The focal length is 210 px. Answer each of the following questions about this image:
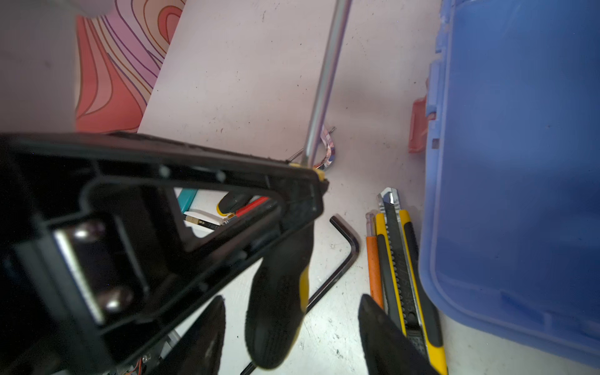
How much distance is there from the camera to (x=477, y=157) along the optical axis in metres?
0.176

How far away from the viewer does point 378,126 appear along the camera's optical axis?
0.743ft

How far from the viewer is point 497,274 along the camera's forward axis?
6.16 inches

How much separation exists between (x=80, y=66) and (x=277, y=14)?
0.457 metres

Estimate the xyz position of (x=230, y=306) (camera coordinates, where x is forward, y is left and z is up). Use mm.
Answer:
(273, 75, -145)

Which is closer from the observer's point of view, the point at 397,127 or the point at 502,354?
the point at 502,354

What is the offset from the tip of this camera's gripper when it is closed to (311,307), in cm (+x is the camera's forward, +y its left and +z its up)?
(12.3, -2.5, -6.6)

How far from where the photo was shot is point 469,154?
0.179 meters

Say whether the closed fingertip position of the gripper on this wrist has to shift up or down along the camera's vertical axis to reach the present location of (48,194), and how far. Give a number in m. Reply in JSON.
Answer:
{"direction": "up", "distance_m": 0.049}

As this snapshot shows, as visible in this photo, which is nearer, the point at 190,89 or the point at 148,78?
the point at 190,89

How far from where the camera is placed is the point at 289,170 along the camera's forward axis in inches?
2.74

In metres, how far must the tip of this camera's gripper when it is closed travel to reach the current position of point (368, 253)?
0.128

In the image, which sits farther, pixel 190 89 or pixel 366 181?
pixel 190 89

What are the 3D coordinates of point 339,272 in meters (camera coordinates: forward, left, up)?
(0.209, -0.051, -0.079)

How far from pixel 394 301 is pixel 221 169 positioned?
0.182m

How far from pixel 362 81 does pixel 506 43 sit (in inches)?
4.76

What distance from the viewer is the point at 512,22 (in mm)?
184

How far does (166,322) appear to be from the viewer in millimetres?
63

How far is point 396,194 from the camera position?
0.197 m

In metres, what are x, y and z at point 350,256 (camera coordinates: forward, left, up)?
(0.207, -0.061, -0.064)

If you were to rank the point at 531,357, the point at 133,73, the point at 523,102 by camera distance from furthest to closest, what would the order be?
1. the point at 133,73
2. the point at 523,102
3. the point at 531,357

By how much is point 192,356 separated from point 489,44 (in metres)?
0.298

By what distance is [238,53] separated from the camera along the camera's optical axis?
0.379 metres

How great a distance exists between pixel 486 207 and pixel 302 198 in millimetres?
180

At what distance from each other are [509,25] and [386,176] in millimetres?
158

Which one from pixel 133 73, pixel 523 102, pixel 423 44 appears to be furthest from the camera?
pixel 133 73

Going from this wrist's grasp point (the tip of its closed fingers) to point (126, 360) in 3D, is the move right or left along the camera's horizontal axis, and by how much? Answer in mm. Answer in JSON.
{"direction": "left", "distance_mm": 44}
